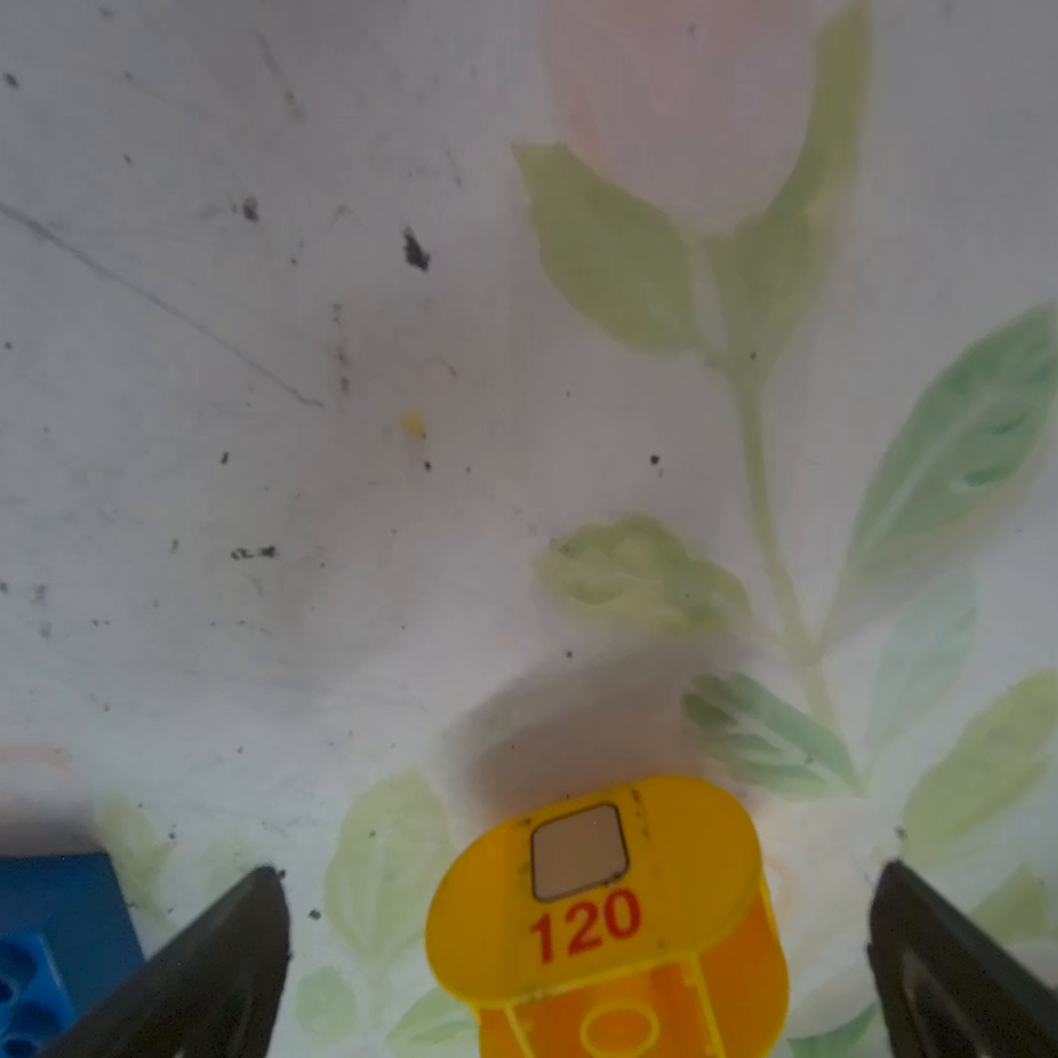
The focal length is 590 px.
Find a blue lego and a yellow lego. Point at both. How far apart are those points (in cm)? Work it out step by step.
Blue lego: pixel (15, 945), depth ≈ 11.6 cm
Yellow lego: pixel (603, 942), depth ≈ 9.9 cm
Gap across the image ≈ 11.6 cm
Depth gap = 11.6 - 9.9 = 1.7 cm
Total distance = √(gap across the image² + depth gap²) = √(11.6² + 1.7²) = 11.7 cm
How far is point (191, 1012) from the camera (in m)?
0.071
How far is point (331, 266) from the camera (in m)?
0.097
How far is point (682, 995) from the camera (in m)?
0.098
